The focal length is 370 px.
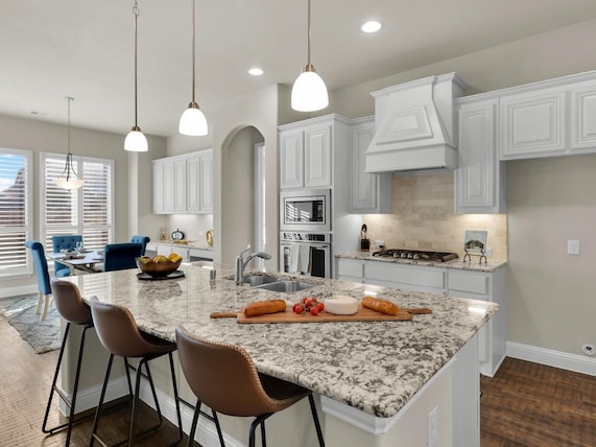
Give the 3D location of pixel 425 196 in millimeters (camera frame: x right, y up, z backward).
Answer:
(1372, 288, -4021)

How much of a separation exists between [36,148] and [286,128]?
15.1ft

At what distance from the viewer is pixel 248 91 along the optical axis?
15.6 ft

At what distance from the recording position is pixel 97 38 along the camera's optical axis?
329cm

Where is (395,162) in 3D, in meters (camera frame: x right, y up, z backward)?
(0.95, 0.60, -3.66)

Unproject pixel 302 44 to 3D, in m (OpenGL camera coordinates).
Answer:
(0.04, 1.68, -3.48)

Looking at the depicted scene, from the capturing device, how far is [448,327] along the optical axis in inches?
57.4

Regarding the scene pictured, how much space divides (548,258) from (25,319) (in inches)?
234

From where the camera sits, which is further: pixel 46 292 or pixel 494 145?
pixel 46 292

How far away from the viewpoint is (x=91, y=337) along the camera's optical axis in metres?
2.52

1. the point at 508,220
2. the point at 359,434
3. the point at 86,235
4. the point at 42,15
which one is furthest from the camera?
the point at 86,235

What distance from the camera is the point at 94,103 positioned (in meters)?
5.22

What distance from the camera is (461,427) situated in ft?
5.64

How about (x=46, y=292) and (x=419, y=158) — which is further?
(x=46, y=292)

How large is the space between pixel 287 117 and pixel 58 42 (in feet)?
8.06

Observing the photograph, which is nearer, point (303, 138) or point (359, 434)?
point (359, 434)

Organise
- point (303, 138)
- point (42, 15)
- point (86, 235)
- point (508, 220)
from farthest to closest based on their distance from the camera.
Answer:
point (86, 235)
point (303, 138)
point (508, 220)
point (42, 15)

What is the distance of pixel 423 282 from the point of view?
3.43m

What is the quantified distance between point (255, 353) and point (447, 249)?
318cm

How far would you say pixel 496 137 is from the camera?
327 centimetres

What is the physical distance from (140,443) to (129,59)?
11.3 ft

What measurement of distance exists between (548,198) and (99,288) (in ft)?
12.0

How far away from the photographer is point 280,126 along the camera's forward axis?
14.7 ft
